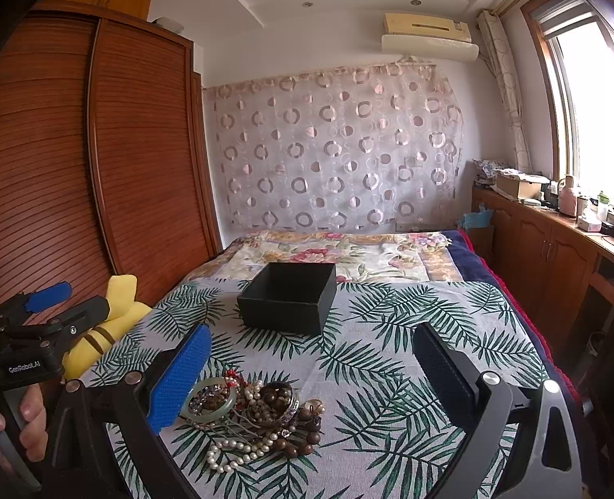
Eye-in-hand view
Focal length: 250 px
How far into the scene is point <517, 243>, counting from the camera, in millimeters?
Maybe 1216mm.
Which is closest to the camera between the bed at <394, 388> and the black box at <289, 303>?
The closer one is the bed.
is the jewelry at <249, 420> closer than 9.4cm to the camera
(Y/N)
N
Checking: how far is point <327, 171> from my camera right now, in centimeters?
Close to 211.9cm.
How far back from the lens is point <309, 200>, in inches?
Maybe 88.4in.
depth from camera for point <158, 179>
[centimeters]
I'd say 104.2cm.
